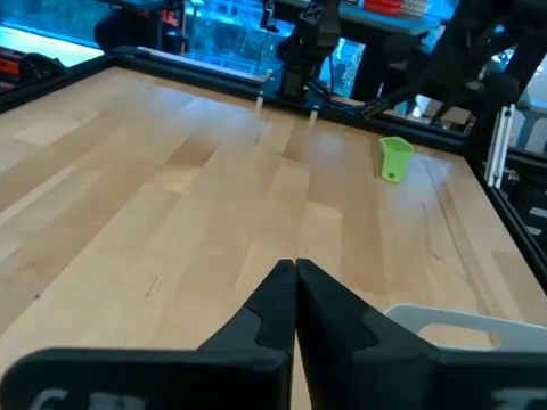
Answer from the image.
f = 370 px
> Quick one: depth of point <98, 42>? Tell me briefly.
Maybe 258.1 cm.
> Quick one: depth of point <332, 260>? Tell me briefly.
Maybe 39.9 cm.
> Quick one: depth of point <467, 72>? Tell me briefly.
Maybe 49.5 cm.
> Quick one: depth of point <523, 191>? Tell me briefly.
Maybe 75.0 cm.
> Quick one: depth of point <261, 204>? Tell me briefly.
Maybe 45.5 cm.
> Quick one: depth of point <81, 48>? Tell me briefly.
Maybe 311.8 cm.
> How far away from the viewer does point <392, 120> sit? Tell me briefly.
Around 75.9 cm.
